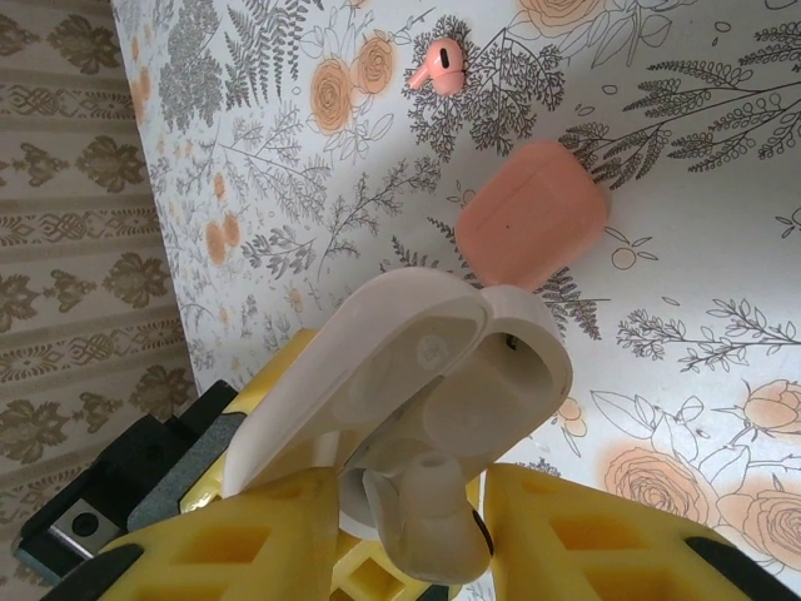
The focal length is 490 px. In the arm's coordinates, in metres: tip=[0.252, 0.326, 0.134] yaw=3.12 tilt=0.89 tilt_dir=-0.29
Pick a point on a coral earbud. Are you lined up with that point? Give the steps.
Coral earbud: pixel (443, 65)
Going straight down, the gripper lands at: (410, 486)
Gap right in the picture ≈ -0.092 m (as if seen from straight overhead; perspective puts the point's pixel right of the landing spot)
Gap up in the picture ≈ 0.104 m
Picture right, in the arm's axes = (cos(yaw), sin(yaw)) = (cos(3.12), sin(3.12)) = (-1.000, 0.022)
Picture up, in the arm's axes = (-sin(yaw), cos(yaw)) = (-0.022, -1.000)
Move = gap right × picture right + gap up × picture up = -0.092 × (-1.000, 0.022) + 0.104 × (-0.022, -1.000) = (0.090, -0.106) m
Target = tip + move = (0.252, 0.326) + (0.090, -0.106) = (0.342, 0.220) m
Length of the move = √(0.090² + (-0.106)²) = 0.139 m
Lined up (within 0.02 m)? 0.139 ≥ 0.02, so no
